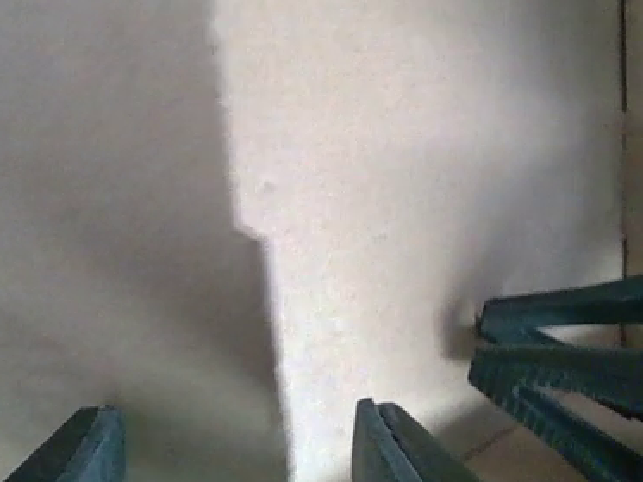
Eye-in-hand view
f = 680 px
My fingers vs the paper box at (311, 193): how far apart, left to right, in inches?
0.8 in to the right.
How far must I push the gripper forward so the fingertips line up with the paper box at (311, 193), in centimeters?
Approx. 10.4 cm.
